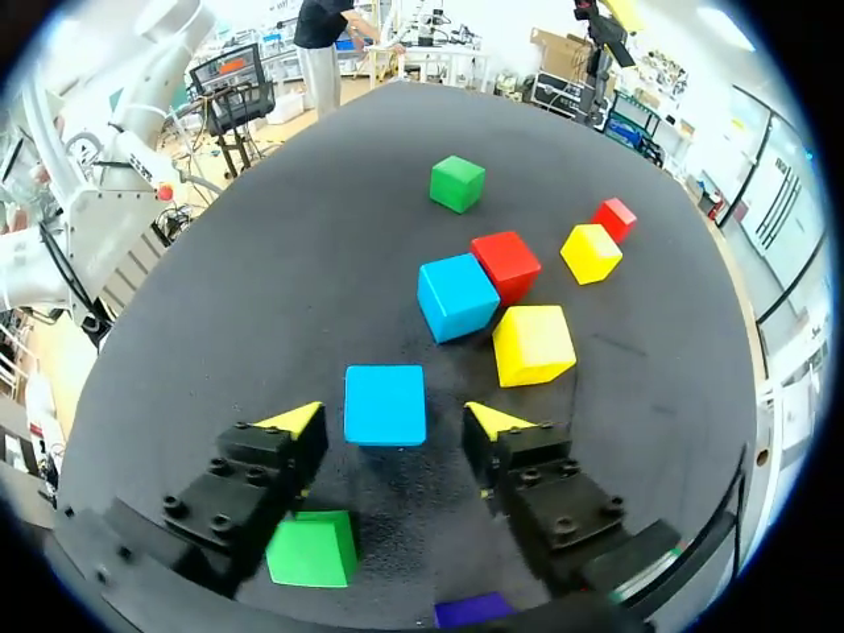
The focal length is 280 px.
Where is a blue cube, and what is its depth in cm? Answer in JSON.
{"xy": [384, 405], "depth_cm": 9.7}
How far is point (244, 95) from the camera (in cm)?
105.0
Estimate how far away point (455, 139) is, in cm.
27.3
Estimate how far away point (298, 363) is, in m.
0.14
